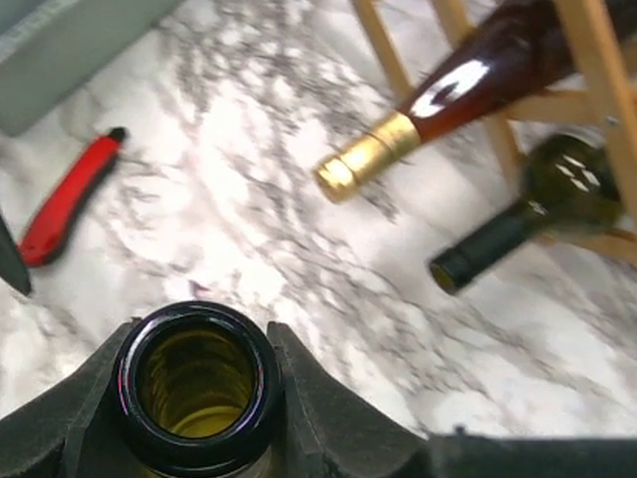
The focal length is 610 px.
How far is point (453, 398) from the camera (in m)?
0.44
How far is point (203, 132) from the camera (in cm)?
56.7
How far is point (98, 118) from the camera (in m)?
0.60
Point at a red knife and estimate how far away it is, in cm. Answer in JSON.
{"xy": [45, 241], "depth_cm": 52.5}
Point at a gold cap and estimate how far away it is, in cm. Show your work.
Location: (372, 152)
Edges: (321, 190), (415, 126)
Size in pixels = √((415 - 321)² + (190 - 126)²) = 114 px
True size ≈ 6.7 cm
Depth = focal length × true size / size in pixels = 610 × 6.7 / 114 = 35.9 cm
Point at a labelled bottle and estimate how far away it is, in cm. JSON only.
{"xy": [196, 384], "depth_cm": 14.3}
